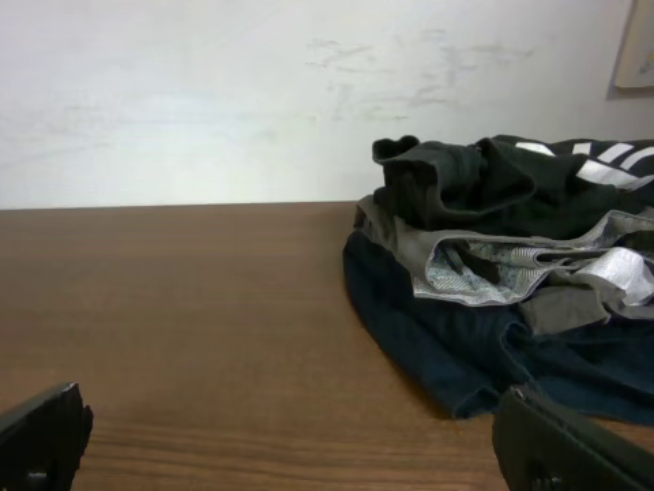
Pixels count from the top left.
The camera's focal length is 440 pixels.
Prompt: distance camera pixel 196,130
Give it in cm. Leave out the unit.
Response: 59

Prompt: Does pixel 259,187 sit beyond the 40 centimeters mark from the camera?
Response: yes

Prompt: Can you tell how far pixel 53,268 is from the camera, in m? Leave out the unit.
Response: 0.49

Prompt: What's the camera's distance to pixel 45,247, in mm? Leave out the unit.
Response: 530

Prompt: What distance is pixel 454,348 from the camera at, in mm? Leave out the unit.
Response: 325

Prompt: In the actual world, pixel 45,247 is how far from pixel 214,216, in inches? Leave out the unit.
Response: 9

